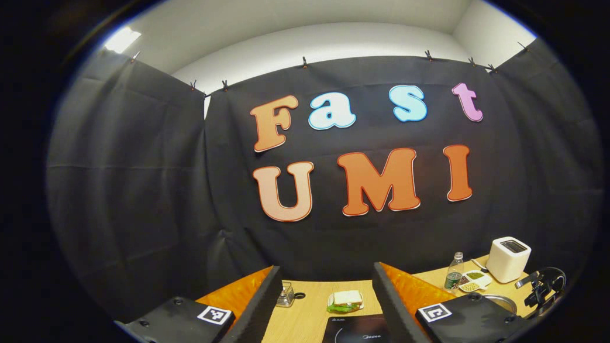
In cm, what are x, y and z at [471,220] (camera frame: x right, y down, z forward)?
(77.2, 24.7, 58.7)

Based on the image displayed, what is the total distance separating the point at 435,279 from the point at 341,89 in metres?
1.078

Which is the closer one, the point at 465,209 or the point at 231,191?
the point at 465,209

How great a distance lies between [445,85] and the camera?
2.163 feet

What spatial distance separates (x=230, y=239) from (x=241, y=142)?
1.927 ft

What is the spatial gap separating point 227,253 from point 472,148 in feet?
4.549

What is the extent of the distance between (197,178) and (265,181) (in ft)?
1.232

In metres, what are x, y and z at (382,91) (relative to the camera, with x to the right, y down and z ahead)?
(0.352, -0.434, 0.746)

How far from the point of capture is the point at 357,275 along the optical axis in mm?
724

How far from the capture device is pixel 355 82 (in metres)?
0.786

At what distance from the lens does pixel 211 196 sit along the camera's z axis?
0.923 metres

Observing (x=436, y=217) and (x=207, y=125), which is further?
(x=207, y=125)

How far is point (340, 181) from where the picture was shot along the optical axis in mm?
771

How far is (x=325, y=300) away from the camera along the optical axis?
57.4 centimetres

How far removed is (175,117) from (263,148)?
1.766 ft

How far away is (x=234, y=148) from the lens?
36.64 inches

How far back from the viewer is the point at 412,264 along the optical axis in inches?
25.73

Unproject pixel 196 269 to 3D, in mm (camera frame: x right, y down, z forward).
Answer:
(-507, 485, 629)

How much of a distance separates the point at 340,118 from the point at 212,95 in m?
0.837

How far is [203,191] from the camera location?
878 mm
